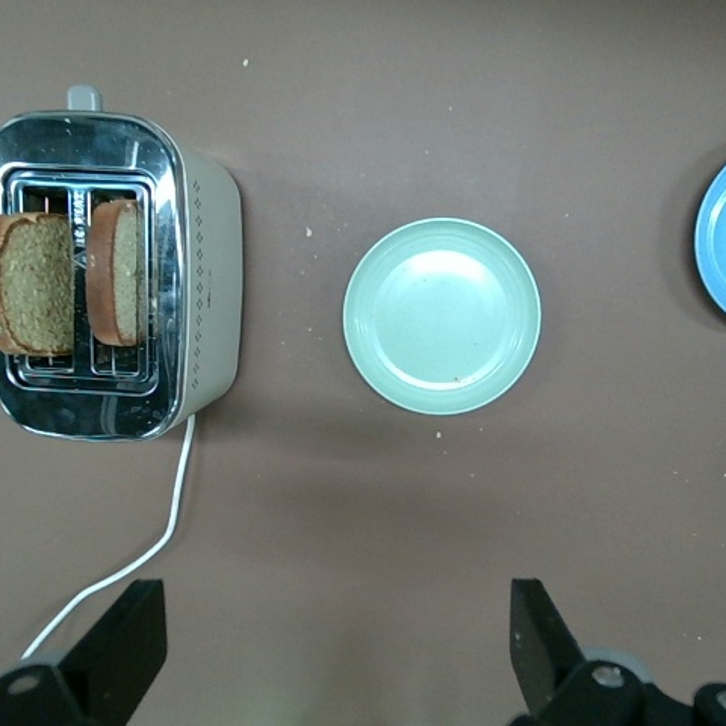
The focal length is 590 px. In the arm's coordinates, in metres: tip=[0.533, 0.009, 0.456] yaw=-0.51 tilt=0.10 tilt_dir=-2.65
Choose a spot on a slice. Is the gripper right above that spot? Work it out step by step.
Slice: at (24, 250)
Going straight down, the gripper lands at: (390, 353)
Error right in the image ≈ -0.253 m
Error up in the image ≈ 0.107 m
Image right, in the arm's axes = (cos(yaw), sin(yaw)) = (cos(-0.51), sin(-0.51)) = (0.873, -0.488)
Image up, in the arm's axes = (-sin(yaw), cos(yaw)) = (0.488, 0.873)
Move = error right × image right + error up × image up = -0.253 × (0.873, -0.488) + 0.107 × (0.488, 0.873) = (-0.169, 0.217) m
Goal = tip + move = (0.533, 0.009) + (-0.169, 0.217) = (0.364, 0.226) m
Distance to move = √((-0.169)² + 0.217²) = 0.275 m
Lined up (within 0.02 m)? 0.275 ≥ 0.02, so no
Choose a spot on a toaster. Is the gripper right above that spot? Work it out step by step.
Toaster: at (80, 158)
Going straight down, the gripper lands at: (390, 353)
Error right in the image ≈ -0.217 m
Error up in the image ≈ 0.172 m
Image right, in the arm's axes = (cos(yaw), sin(yaw)) = (cos(-0.51), sin(-0.51)) = (0.873, -0.488)
Image up, in the arm's axes = (-sin(yaw), cos(yaw)) = (0.488, 0.873)
Move = error right × image right + error up × image up = -0.217 × (0.873, -0.488) + 0.172 × (0.488, 0.873) = (-0.106, 0.256) m
Goal = tip + move = (0.533, 0.009) + (-0.106, 0.256) = (0.427, 0.265) m
Distance to move = √((-0.106)² + 0.256²) = 0.277 m
Lined up (within 0.02 m)? 0.277 ≥ 0.02, so no
